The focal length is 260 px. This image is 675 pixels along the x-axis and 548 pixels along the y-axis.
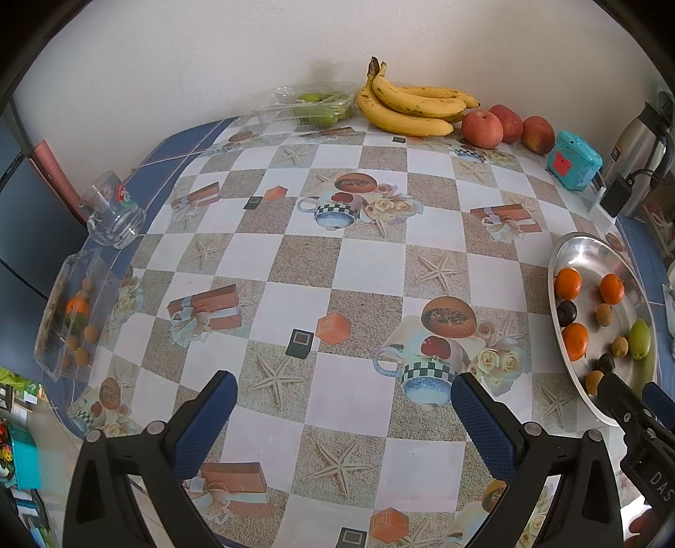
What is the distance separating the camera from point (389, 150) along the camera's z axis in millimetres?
332

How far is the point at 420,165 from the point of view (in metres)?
0.313

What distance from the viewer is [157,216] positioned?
12.97 inches

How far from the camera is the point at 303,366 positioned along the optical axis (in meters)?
0.210

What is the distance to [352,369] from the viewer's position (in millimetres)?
205

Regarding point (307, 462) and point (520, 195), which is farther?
point (520, 195)

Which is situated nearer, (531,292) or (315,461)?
(315,461)

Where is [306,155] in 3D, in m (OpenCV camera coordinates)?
(-0.053, -0.210, 0.342)

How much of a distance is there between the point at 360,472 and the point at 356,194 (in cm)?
29.0

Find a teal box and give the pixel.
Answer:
(573, 160)

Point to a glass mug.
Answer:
(113, 210)

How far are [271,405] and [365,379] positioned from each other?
0.266 feet

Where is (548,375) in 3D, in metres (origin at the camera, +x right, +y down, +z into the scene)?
(0.196, 0.075, 0.180)

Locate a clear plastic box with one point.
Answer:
(69, 312)

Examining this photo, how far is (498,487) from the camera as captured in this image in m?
0.142

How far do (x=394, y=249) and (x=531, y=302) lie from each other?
0.157 meters

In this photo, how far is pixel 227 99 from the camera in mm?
438

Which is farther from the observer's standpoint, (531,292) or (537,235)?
(537,235)

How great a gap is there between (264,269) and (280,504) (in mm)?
223

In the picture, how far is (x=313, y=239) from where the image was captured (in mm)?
271
